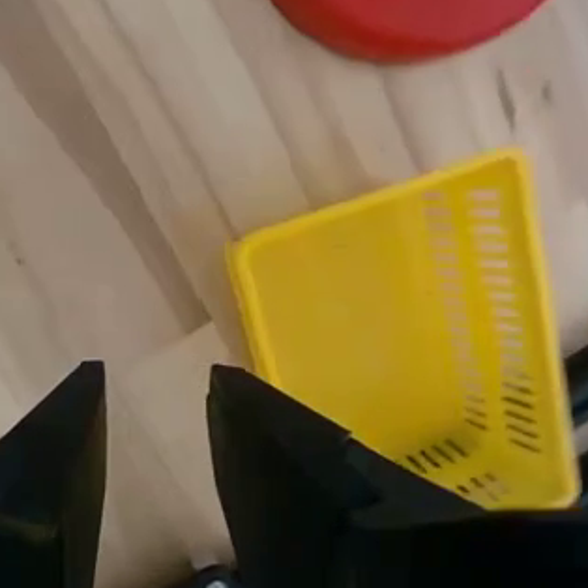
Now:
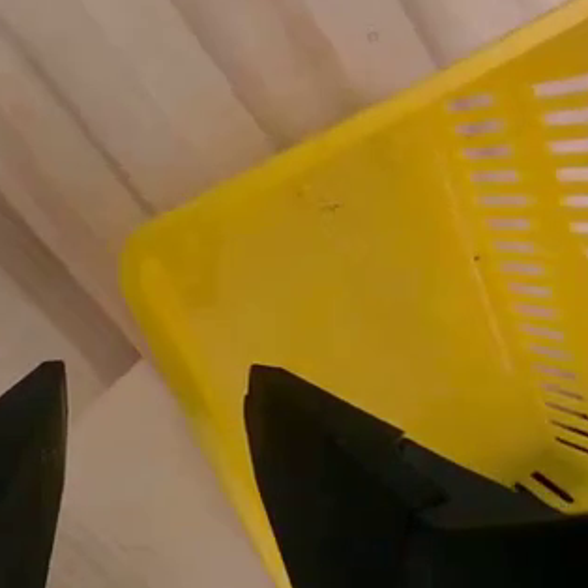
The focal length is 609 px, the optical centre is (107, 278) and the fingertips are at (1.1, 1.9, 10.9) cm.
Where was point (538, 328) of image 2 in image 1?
[461, 346]
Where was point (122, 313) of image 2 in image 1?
[206, 290]
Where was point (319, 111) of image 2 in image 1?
[340, 184]
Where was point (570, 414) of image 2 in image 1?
[474, 403]
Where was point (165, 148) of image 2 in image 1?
[246, 194]
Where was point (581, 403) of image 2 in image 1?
[480, 398]
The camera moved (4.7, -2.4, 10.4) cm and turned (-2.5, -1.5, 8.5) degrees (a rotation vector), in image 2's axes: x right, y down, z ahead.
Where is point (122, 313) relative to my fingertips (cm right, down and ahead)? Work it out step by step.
Same point in image 1: (206, 290)
Lens distortion: small
Corrected for the turn = (206, 290) rotated by (2.5, 1.5, -8.5) degrees = (221, 247)
Shift in x = 221 - 122 = 99 px
Pixels from centre = 221 - 107 = 114 px
Depth = (focal length * move right - pixels from centre * move ahead) / shift = (609 * 4.7 - 114 * 10.4) / 99 = (2862.3 - 1185.6) / 99 = 1676.7 / 99 = 16.9 cm
Right of the camera = (x - centre x) * depth / focal length = (122 - 107) * 16.9 / 609 = 0.4 cm
Down from the camera = (y - centre y) * depth / focal length = (313 - 278) * 16.9 / 609 = 1.0 cm
From the fingertips = (right, down, depth) - fingertips = (0.4, 1.0, 16.9) - (1.1, 1.9, 10.9) = (-0.7, -0.9, 6.0) cm
Between the fingers? no
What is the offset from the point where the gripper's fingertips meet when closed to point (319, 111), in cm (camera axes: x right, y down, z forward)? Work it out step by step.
Same point in image 1: (340, 184)
Lens distortion: small
Corrected for the turn = (340, 184) rotated by (2.5, 1.5, -8.5) degrees = (342, 120)
Shift in x = 342 - 319 = 23 px
Pixels from centre = 342 - 107 = 235 px
Depth = (focal length * move right - pixels from centre * move ahead) / shift = (609 * 4.7 - 235 * 10.4) / 23 = (2862.3 - 2444) / 23 = 418.3 / 23 = 18.2 cm
Right of the camera = (x - centre x) * depth / focal length = (319 - 107) * 18.2 / 609 = 6.3 cm
Down from the camera = (y - centre y) * depth / focal length = (111 - 278) * 18.2 / 609 = -5.0 cm
From the fingertips = (right, down, depth) - fingertips = (6.3, -5.0, 18.2) - (1.1, 1.9, 10.9) = (5.2, -6.9, 7.3) cm
Between the fingers? no
